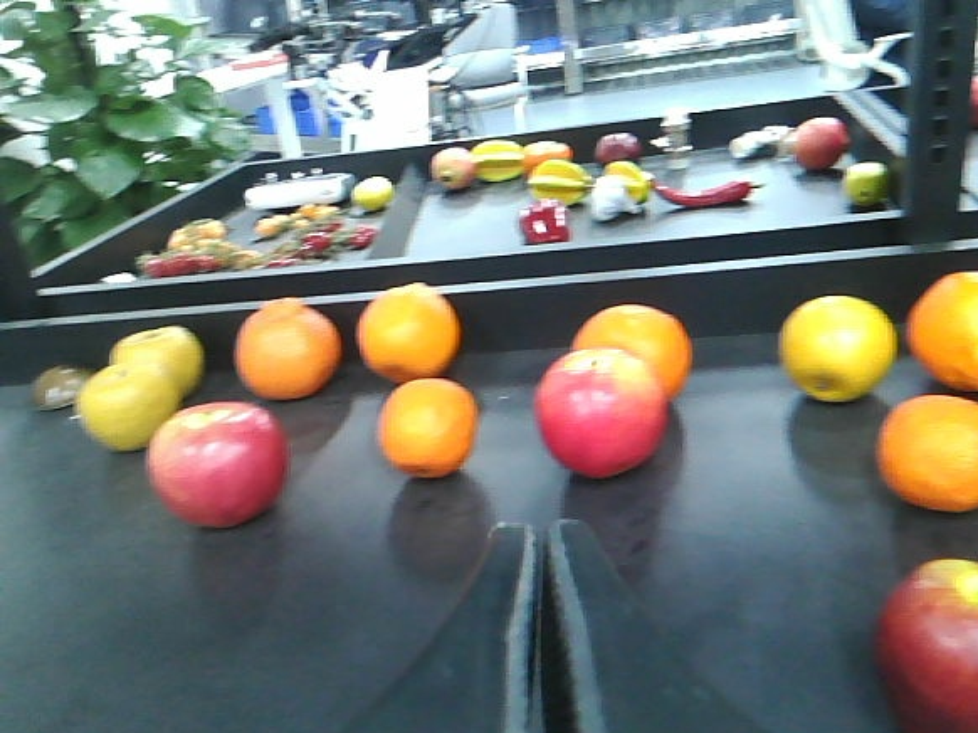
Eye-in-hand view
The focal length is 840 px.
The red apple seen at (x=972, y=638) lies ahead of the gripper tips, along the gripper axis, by 7.3 inches.
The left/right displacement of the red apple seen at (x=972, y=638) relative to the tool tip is 7.1 inches to the right.
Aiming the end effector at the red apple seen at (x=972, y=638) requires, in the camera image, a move down.
